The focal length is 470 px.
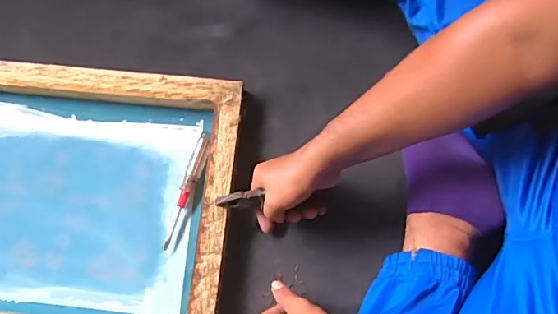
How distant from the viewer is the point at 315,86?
2.220ft

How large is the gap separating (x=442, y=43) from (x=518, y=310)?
0.286m

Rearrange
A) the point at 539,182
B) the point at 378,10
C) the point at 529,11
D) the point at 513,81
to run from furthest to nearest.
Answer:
1. the point at 378,10
2. the point at 539,182
3. the point at 513,81
4. the point at 529,11

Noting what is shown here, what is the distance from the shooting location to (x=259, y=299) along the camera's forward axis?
2.062 ft

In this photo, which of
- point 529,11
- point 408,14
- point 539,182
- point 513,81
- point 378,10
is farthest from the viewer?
point 378,10

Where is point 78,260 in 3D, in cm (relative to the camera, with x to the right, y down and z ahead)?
(-27.2, 14.1, 63.3)

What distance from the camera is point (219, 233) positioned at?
0.614m

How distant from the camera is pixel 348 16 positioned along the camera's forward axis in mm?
679

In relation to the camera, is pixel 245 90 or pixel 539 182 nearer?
pixel 539 182

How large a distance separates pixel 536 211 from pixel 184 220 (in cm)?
42.2

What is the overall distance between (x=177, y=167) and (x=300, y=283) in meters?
0.231

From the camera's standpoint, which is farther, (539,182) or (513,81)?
(539,182)

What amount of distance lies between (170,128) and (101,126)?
0.100 meters

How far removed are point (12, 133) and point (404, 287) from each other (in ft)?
1.900

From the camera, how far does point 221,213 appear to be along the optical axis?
617 mm

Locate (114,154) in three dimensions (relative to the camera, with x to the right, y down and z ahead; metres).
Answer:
(-0.233, -0.003, 0.667)

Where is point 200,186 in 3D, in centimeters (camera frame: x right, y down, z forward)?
(-10.9, 4.0, 64.9)

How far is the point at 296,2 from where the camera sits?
70.3 centimetres

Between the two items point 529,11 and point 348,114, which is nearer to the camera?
point 529,11

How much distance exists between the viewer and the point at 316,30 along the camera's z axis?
0.688 meters

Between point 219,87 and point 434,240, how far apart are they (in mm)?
343

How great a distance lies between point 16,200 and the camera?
2.122 ft

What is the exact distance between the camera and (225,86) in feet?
2.137
